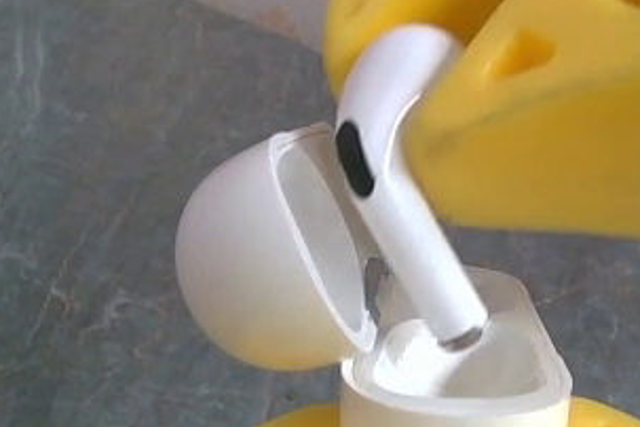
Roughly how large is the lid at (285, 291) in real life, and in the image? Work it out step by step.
Actual size ≈ 1.9 cm
Edge pixels: (236, 158), (313, 366)
Size in the image = √((313 − 236)² + (366 − 158)²) = 222 px
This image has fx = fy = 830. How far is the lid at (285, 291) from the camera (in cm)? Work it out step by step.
Depth = focal length × actual size / size in the image = 830 × 1.9 / 222 = 7.1 cm
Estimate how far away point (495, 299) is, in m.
0.087
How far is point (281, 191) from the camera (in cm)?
6.8
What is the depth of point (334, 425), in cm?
8.2
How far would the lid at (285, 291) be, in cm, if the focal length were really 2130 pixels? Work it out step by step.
Depth = focal length × actual size / size in the image = 2130 × 1.9 / 222 = 18.2 cm
